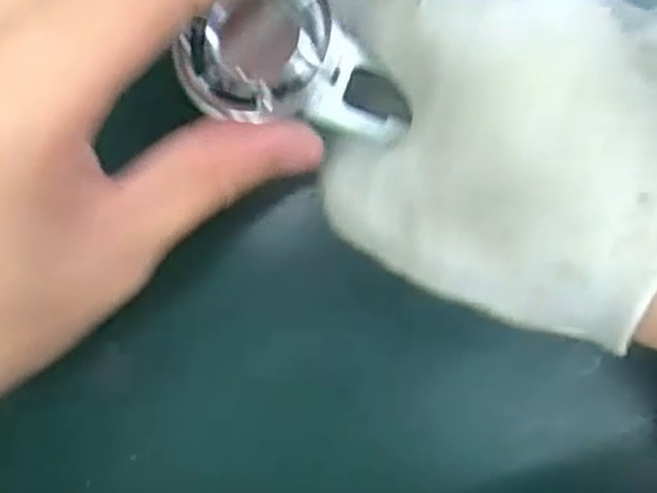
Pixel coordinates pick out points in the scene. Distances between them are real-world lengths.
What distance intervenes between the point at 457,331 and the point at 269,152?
0.144 metres

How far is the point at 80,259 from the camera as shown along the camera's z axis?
20.0 cm

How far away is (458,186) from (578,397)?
0.453 feet

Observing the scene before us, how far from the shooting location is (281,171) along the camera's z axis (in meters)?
0.224

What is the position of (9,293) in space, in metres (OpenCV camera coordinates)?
(-0.065, 0.010, 0.193)

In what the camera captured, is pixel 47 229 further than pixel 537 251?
No

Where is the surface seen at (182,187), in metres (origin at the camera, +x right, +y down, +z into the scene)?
(-0.033, -0.013, 0.216)

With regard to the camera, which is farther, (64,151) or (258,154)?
(258,154)

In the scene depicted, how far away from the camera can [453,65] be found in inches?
8.52

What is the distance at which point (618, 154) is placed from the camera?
8.25 inches

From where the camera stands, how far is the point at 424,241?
0.743ft

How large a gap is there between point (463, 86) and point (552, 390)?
0.152 m

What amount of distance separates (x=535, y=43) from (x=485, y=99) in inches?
0.66

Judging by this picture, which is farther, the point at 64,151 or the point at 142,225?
the point at 142,225

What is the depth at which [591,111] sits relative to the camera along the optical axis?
21.1 centimetres

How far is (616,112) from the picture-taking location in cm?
21.2

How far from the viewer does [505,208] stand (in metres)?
0.216

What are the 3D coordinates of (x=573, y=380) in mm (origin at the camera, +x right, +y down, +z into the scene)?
(87, 47, 329)

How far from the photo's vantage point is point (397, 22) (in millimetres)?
229

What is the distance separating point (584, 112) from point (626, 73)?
1.6cm

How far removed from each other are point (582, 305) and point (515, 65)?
5.7 cm
